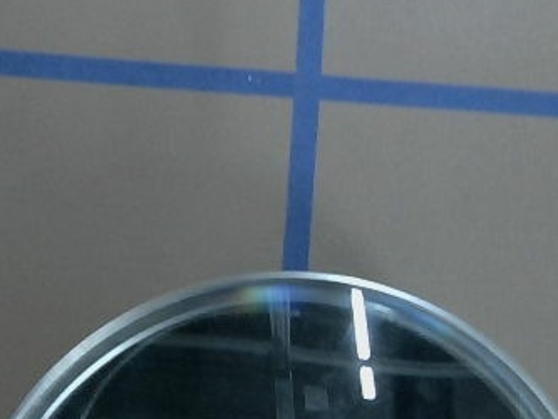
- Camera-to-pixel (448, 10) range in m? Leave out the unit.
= 0.309
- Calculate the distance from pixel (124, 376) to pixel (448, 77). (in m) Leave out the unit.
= 0.173
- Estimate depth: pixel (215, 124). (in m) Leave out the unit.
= 0.299
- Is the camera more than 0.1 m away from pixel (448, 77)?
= yep
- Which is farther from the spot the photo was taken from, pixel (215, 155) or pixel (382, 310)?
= pixel (215, 155)
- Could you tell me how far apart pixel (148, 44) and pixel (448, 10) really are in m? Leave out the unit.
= 0.117
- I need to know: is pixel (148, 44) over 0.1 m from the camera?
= yep
